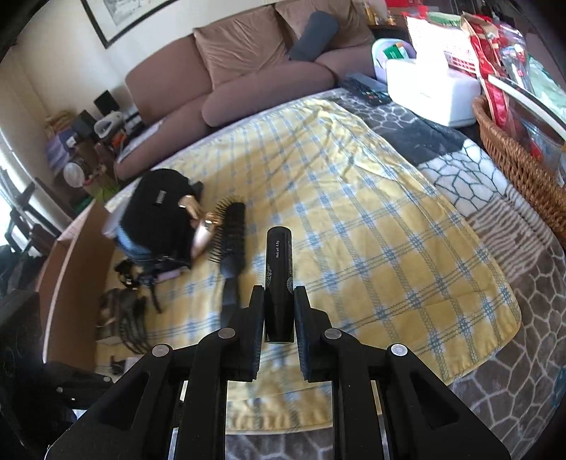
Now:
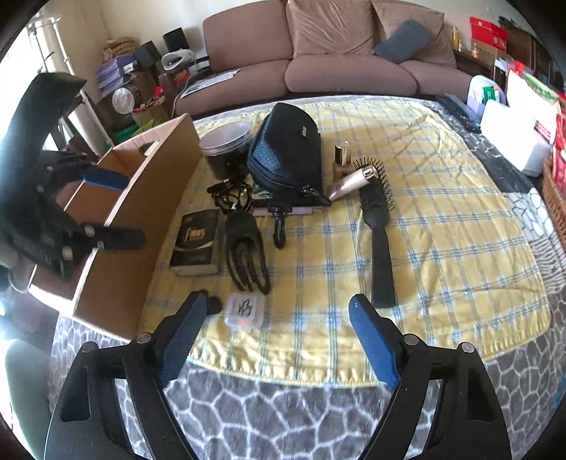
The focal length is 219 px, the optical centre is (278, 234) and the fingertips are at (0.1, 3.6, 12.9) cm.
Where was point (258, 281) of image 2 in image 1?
[143, 345]
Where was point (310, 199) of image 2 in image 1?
[171, 263]
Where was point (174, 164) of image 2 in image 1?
[94, 249]
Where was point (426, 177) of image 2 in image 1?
[301, 190]
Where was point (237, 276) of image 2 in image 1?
[129, 344]
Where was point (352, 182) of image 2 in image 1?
[200, 237]
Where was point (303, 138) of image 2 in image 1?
[158, 206]
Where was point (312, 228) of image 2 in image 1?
[182, 289]
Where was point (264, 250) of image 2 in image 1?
[145, 318]
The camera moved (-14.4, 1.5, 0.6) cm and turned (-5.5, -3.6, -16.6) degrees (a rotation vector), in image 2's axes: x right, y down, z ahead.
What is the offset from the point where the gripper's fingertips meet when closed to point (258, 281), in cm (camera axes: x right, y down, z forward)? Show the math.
Match in image 1: (143, 345)
Lens distortion: too large to triangulate
Depth ≈ 19.6 cm
Right of the camera = (x − centre x) × depth / focal length = (258 − 278) × 19.6 / 219 = -1.8 cm
Down from the camera = (y − centre y) × depth / focal length = (281 − 234) × 19.6 / 219 = 4.2 cm
From the fingertips = (right, down, depth) − fingertips = (-1.8, 4.2, 19.6) − (0.1, 3.6, 12.9) = (-1.9, 0.6, 6.7) cm
Between the fingers? no
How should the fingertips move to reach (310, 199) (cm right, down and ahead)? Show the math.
Match in image 1: (171, 263)
Lens distortion: too large to triangulate
Depth ≈ 22.9 cm
Right of the camera ≈ 3.5 cm
Down from the camera ≈ -3.8 cm
From the fingertips = (right, down, depth) − fingertips = (3.5, -3.8, 22.9) − (0.1, 3.6, 12.9) = (3.4, -7.4, 10.0) cm
Between the fingers? no
